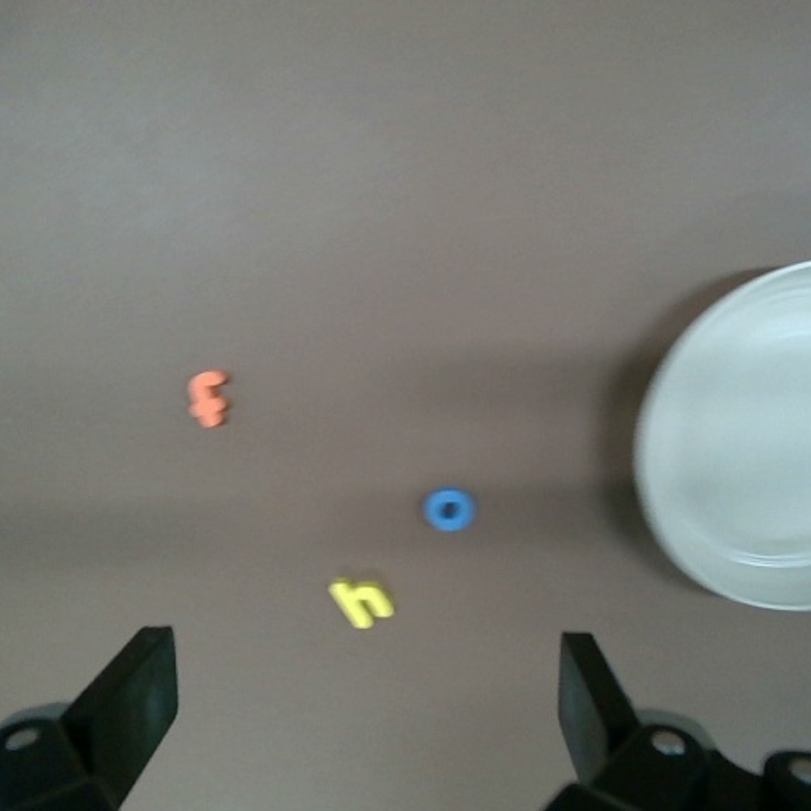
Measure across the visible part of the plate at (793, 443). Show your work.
Actual size ≈ 19.7 cm
Edge pixels: (794, 266), (794, 609)
Apparent size = 609 - 266 = 343 px
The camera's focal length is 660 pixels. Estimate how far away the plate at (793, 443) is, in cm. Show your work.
Distance from the camera = focal length · actual size / apparent size = 660 · 19.7 / 343 = 37.9 cm
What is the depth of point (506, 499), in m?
0.380
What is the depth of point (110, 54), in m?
0.325
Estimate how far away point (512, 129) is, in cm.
33.4
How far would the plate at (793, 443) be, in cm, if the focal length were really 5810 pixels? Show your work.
Distance from the camera = focal length · actual size / apparent size = 5810 · 19.7 / 343 = 333.7 cm
